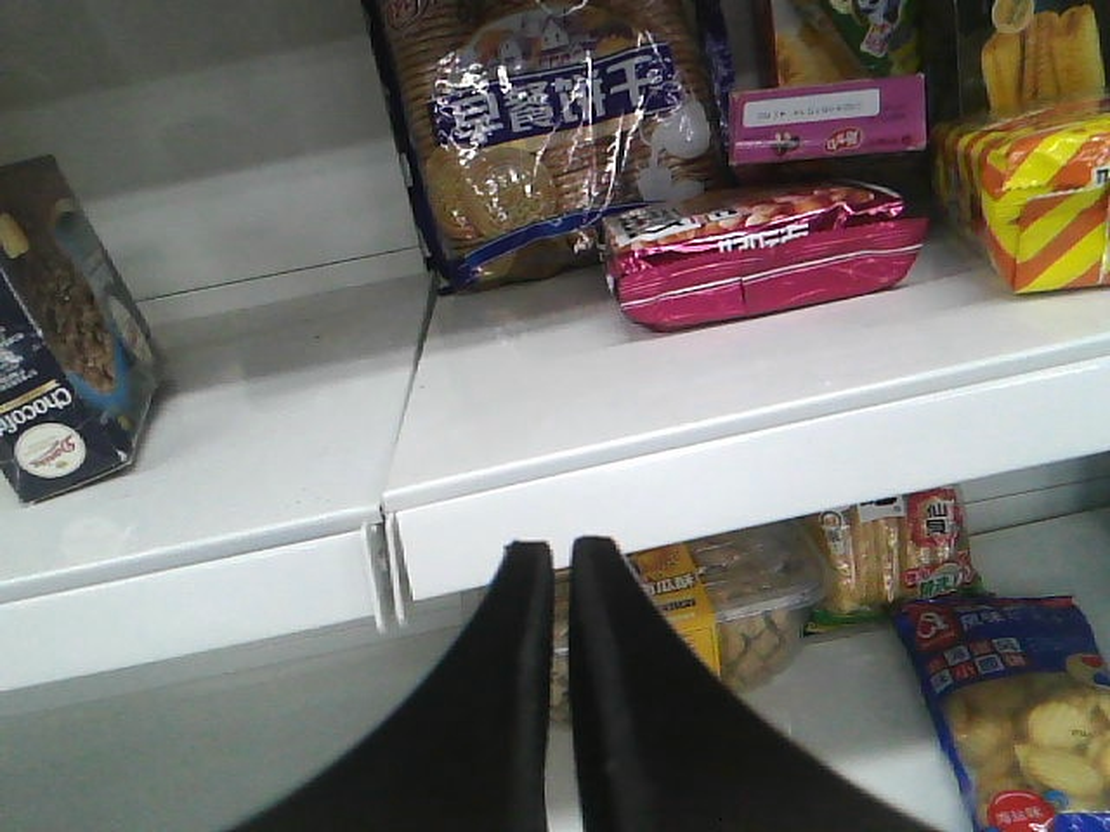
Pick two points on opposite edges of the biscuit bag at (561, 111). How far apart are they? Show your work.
Actual span ≈ 18.1 cm
Opposite edges: (405, 151), (706, 75)
Span in the image = √((706 - 405)² + (151 - 75)²) = 310 px
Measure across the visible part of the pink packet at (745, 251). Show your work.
Actual span ≈ 12.5 cm
Opposite edges: (610, 275), (926, 221)
Span in the image = √((926 - 610)² + (275 - 221)²) = 321 px
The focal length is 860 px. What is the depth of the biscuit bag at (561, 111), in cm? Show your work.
Depth = focal length · actual span / span in the image = 860 · 18.1 / 310 = 50.2 cm
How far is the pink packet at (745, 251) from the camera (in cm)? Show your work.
Depth = focal length · actual span / span in the image = 860 · 12.5 / 321 = 33.5 cm
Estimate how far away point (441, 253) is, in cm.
51.5
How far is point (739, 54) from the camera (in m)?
0.541
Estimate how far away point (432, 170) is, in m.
0.497
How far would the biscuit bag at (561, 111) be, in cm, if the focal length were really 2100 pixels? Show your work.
Depth = focal length · actual span / span in the image = 2100 · 18.1 / 310 = 122.6 cm
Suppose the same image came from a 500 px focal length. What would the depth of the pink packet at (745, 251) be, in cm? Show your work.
Depth = focal length · actual span / span in the image = 500 · 12.5 / 321 = 19.5 cm
